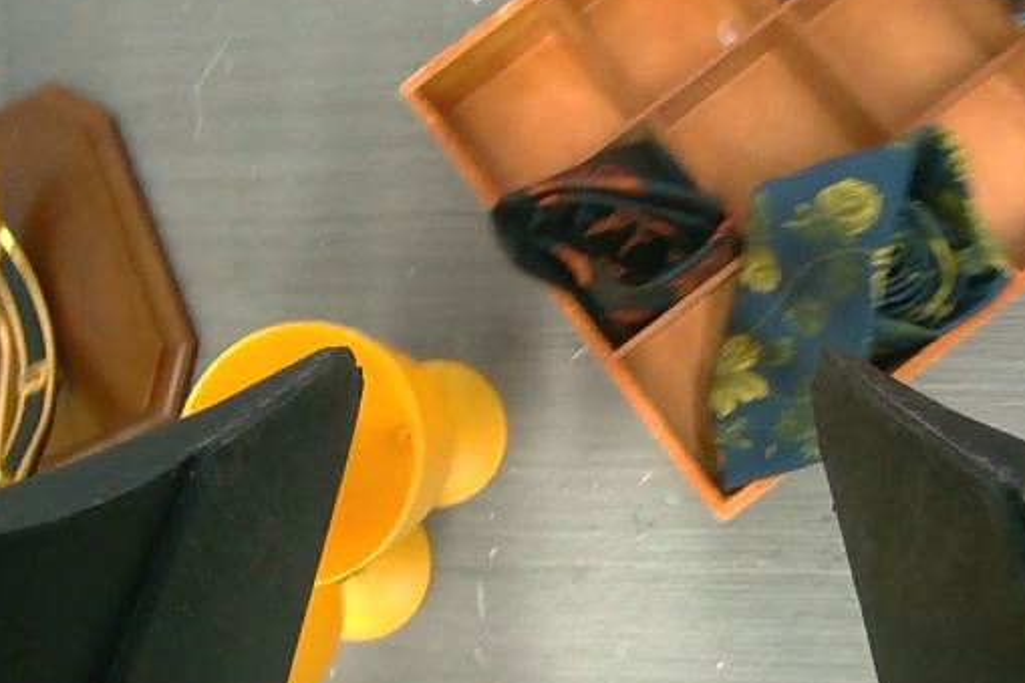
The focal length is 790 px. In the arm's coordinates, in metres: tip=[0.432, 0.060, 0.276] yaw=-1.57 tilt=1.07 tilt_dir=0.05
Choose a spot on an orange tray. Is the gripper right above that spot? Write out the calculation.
Orange tray: at (659, 31)
Going straight down, the gripper lands at: (631, 400)
Offset right in the picture ≈ 0.016 m
Offset up in the picture ≈ 0.199 m
Picture right, in the arm's axes = (cos(yaw), sin(yaw)) = (cos(-1.57), sin(-1.57)) = (0.001, -1.000)
Picture up, in the arm's axes = (-sin(yaw), cos(yaw)) = (1.000, 0.001)
Move = offset right × picture right + offset up × picture up = 0.016 × (0.001, -1.000) + 0.199 × (1.000, 0.001) = (0.199, -0.016) m
Goal = tip + move = (0.432, 0.060) + (0.199, -0.016) = (0.631, 0.044) m
Distance to move = √(0.199² + (-0.016)²) = 0.200 m
Lined up (within 0.02 m)? 0.200 ≥ 0.02, so no
